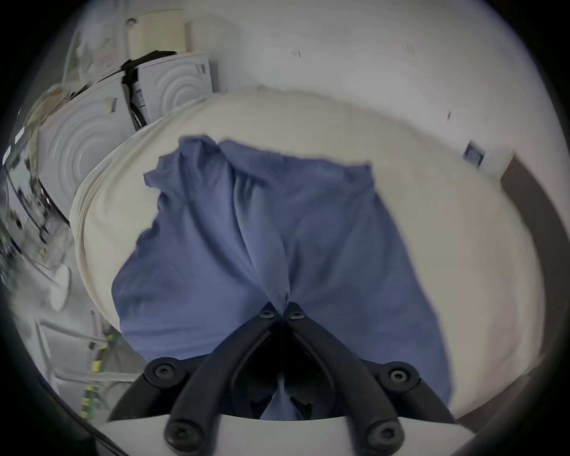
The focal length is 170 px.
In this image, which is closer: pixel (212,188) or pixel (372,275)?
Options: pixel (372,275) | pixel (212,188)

pixel (372,275)

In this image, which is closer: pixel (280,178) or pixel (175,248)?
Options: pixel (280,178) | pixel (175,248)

pixel (175,248)

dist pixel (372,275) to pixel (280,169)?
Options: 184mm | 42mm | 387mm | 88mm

184mm

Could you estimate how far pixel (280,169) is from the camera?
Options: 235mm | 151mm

235mm

